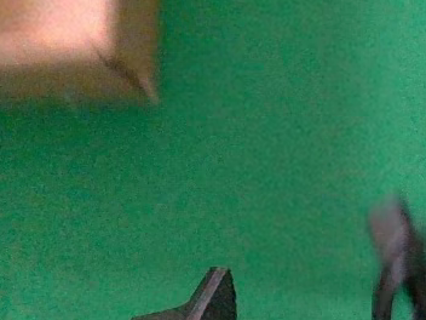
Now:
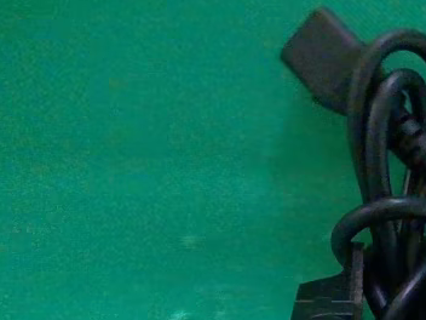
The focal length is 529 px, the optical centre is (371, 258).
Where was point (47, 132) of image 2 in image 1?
[163, 259]
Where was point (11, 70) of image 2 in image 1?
[145, 216]
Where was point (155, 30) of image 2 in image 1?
[247, 200]
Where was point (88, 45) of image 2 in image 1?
[201, 205]
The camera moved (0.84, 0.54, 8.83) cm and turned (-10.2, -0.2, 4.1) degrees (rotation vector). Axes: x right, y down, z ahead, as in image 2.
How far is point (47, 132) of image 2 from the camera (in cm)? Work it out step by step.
In image 1: (163, 259)
Lens distortion: small
With the camera's turn undone = (163, 259) rotated by (10.2, 0.2, -4.1) degrees = (160, 179)
Shift in x = 160 − 47 = 113 px
Pixels from centre = 160 − 371 = -211 px
Depth = (focal length × move right − pixels from centre × move ahead) / shift = (529 × 0.84 − (-211) × 8.83) / 113 = (444.36 − (-1863.13)) / 113 = 2307.49 / 113 = 20.4 cm
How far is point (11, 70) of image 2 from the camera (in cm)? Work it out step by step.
In image 1: (145, 216)
Lens distortion: too large to triangulate
Depth ≈ 20.0 cm
